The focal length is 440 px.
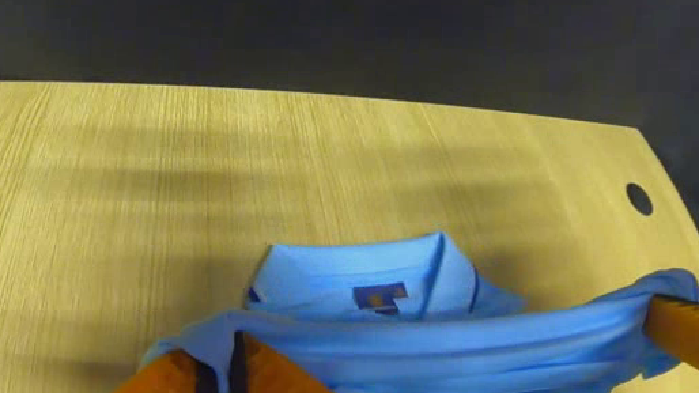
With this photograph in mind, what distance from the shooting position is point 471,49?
0.357m

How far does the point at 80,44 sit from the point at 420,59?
11.58 inches

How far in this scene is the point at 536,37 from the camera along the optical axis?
0.349 meters

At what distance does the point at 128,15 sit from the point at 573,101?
45.5 centimetres

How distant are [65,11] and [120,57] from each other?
0.223 ft

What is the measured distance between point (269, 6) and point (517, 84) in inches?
10.09

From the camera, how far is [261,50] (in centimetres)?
33.2

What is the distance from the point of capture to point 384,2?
30.4 centimetres

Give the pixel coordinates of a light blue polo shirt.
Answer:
[441,365]

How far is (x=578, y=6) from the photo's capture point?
317 mm

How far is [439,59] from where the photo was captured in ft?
1.192

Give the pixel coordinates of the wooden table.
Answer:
(6, 256)

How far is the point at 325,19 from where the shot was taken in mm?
312

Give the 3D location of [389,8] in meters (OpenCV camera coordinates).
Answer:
(0.039, -0.161, 0.310)

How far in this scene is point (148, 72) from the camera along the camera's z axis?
1.089 feet

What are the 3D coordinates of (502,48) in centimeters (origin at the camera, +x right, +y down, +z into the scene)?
(14.7, -14.4, 35.9)
